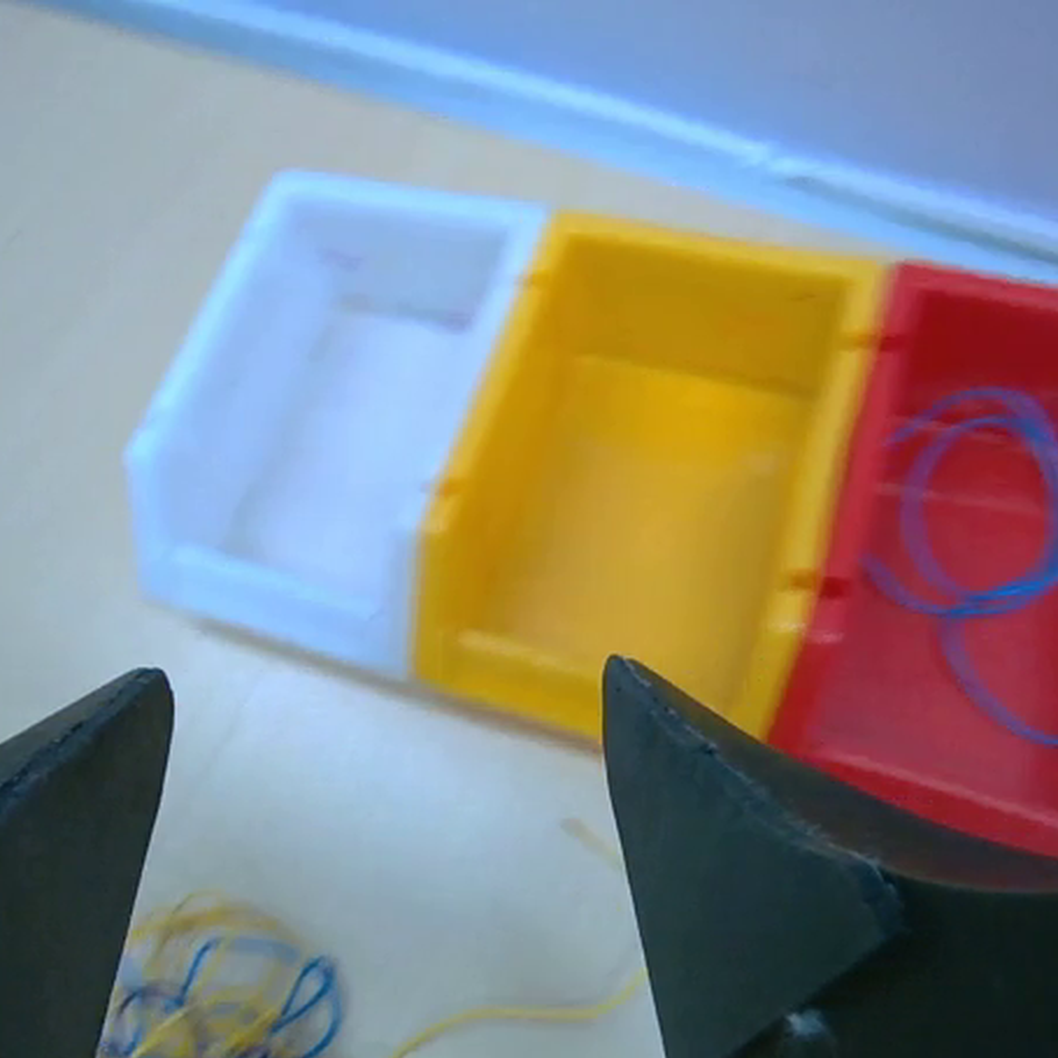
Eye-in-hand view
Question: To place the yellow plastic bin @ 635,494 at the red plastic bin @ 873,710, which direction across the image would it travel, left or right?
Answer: Right

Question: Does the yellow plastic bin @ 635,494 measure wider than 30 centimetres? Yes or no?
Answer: No

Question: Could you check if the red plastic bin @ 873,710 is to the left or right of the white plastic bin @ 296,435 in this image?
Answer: Right

